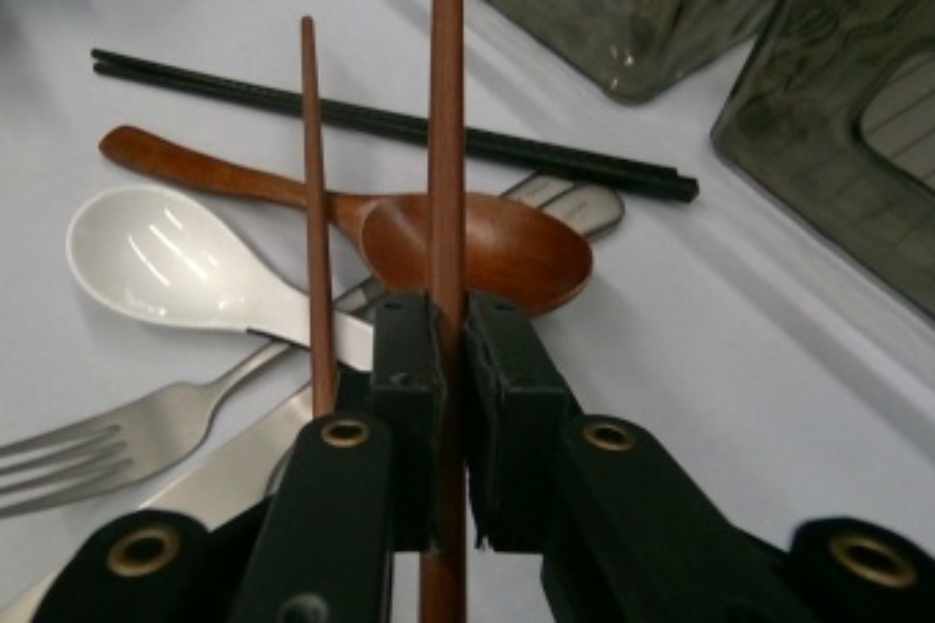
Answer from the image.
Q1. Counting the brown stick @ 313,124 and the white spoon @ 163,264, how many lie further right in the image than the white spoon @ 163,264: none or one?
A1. one

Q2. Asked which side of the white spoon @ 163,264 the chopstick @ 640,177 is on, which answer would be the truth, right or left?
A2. right

